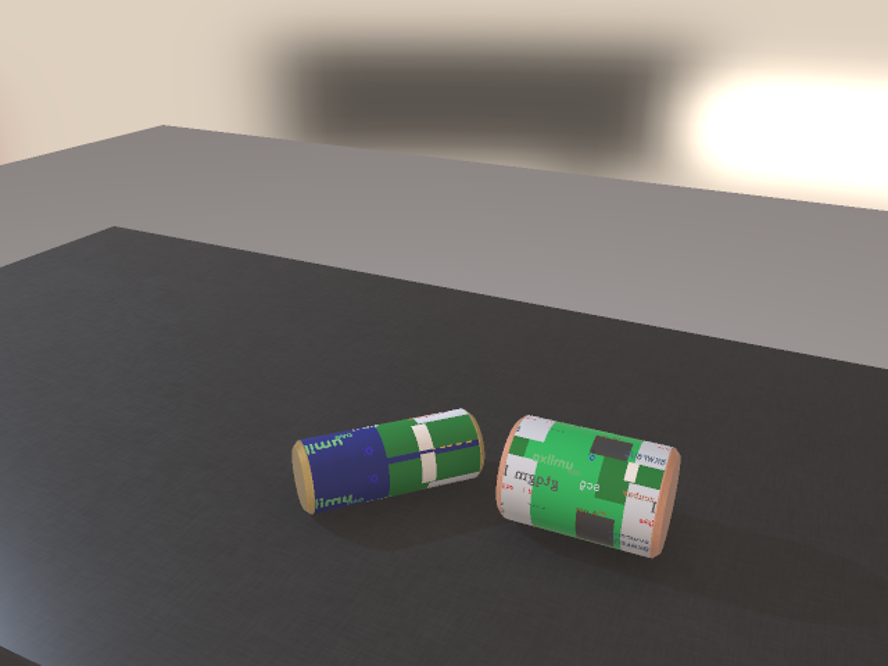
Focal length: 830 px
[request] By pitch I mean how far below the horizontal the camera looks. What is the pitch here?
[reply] approx. 25°
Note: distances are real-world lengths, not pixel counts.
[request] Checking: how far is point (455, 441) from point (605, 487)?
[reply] approx. 12.2 cm
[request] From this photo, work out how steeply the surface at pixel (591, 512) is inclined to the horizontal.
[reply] approx. 83°
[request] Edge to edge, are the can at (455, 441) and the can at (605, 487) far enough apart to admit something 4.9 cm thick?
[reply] no
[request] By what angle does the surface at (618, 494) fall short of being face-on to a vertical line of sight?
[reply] approx. 58°
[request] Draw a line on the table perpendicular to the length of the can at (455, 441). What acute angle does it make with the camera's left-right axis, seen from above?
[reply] approx. 68°
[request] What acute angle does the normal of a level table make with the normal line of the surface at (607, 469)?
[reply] approx. 36°
